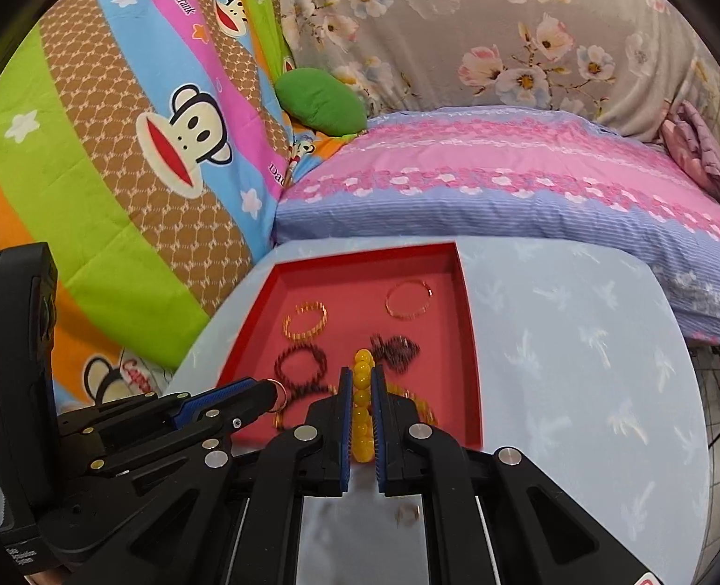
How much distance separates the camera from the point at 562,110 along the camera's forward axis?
2.464ft

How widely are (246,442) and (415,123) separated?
40.12 inches

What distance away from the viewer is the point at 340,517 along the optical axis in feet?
0.595

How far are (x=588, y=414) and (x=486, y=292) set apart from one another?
0.602 ft

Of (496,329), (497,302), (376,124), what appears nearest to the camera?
(496,329)

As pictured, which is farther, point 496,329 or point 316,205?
point 316,205

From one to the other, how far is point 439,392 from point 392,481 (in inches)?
7.91

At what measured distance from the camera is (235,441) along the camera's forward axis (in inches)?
9.77

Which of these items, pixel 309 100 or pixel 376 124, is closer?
pixel 309 100

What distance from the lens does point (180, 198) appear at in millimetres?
375

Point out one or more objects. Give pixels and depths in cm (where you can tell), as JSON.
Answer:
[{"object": "light blue table", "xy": [570, 365], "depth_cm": 22.0}, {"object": "yellow bead bracelet", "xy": [361, 407]}, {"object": "red tray", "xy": [468, 318], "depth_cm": 24.8}]

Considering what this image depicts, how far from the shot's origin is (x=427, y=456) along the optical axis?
0.066 metres

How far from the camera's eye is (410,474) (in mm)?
62

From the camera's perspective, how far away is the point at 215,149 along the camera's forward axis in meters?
0.420

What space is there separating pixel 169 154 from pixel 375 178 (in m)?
0.396

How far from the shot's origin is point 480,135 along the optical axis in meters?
0.689

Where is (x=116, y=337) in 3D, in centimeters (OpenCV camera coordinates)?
(-33.8, 5.7, 29.2)

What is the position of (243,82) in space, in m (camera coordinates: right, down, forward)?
(-0.275, -0.502, 0.511)
